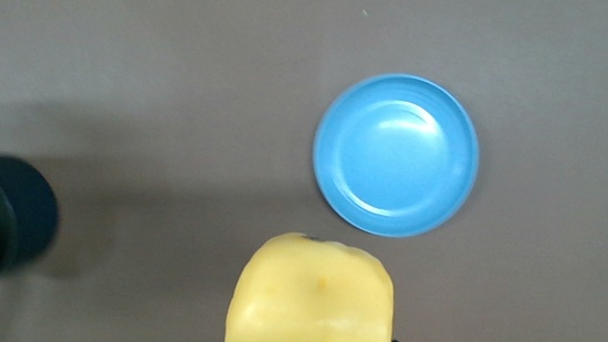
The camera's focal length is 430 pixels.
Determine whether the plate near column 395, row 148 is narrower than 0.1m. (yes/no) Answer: no
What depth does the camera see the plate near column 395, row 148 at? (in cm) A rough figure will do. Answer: roughly 54cm
